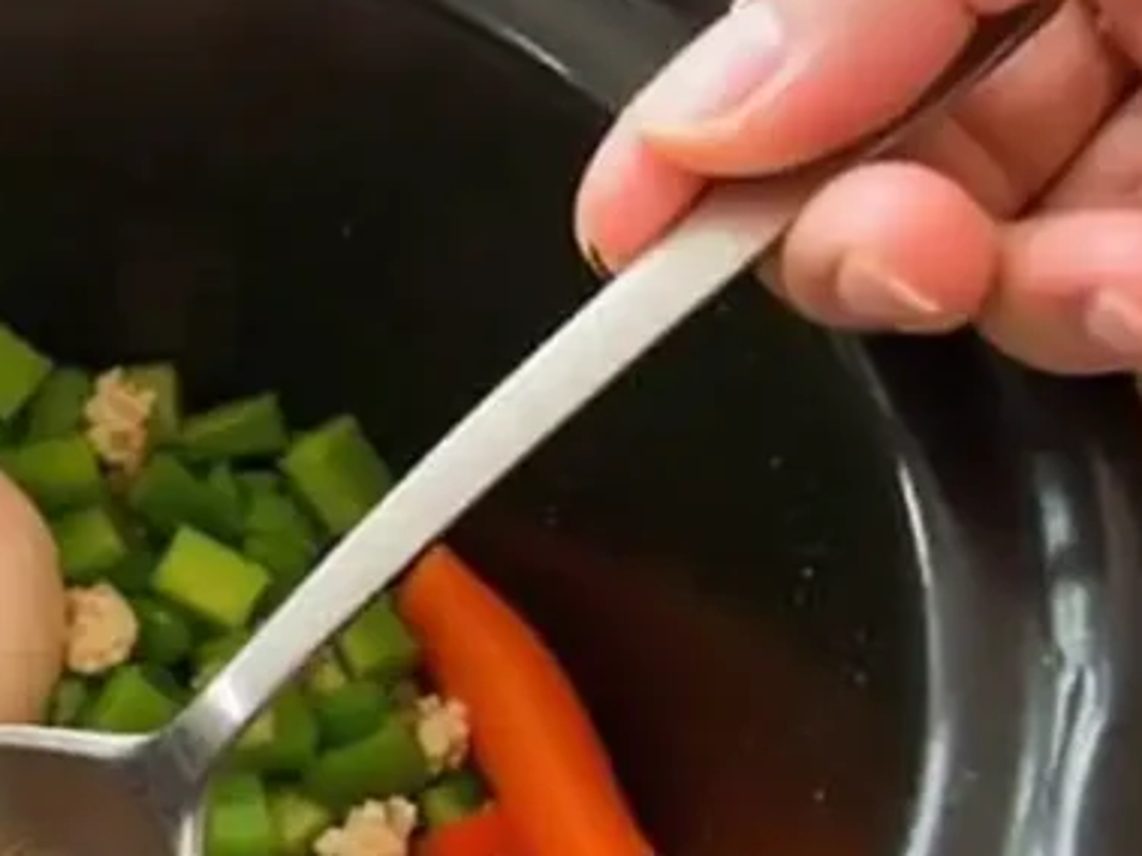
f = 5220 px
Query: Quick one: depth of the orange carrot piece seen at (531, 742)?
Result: 664 millimetres
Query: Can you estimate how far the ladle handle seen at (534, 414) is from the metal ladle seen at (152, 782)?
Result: 72 millimetres
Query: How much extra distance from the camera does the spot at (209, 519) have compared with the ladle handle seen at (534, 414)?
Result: 109 millimetres
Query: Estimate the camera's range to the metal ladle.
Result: 625 millimetres
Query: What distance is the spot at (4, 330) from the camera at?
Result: 702 millimetres
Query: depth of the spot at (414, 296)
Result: 667 millimetres
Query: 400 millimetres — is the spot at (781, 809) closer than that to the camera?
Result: no
